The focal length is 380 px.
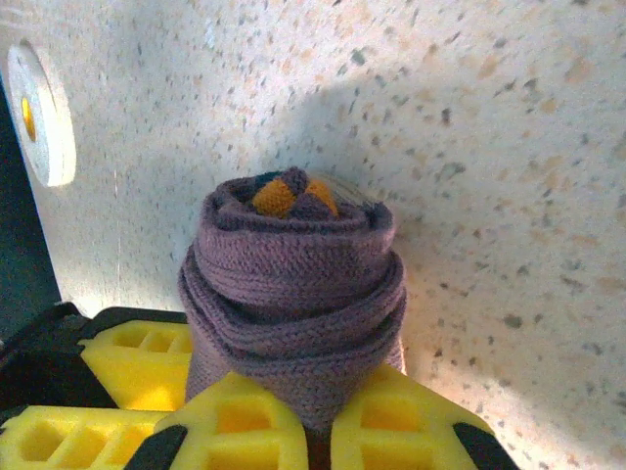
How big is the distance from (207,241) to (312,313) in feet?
0.084

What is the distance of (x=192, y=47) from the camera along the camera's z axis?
15.1cm

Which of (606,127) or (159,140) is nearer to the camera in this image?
(606,127)

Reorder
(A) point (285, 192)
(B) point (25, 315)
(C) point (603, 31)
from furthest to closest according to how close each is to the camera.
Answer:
1. (B) point (25, 315)
2. (A) point (285, 192)
3. (C) point (603, 31)

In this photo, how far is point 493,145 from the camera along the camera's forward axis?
8.0cm

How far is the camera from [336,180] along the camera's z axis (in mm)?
112

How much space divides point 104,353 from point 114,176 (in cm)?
16.4

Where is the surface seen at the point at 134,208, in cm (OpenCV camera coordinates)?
(-11.1, -1.9, 23.6)

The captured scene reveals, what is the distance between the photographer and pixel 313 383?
6.6 centimetres

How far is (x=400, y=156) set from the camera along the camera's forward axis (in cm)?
9.6

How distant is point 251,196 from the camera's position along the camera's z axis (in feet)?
0.313

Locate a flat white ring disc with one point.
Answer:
(44, 117)

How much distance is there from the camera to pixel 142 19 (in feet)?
0.576

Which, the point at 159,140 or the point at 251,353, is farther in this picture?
the point at 159,140

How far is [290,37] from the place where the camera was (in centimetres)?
11.4

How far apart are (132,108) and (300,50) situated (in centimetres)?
13.3

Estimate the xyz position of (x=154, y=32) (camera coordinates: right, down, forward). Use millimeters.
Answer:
(-72, -92, 170)
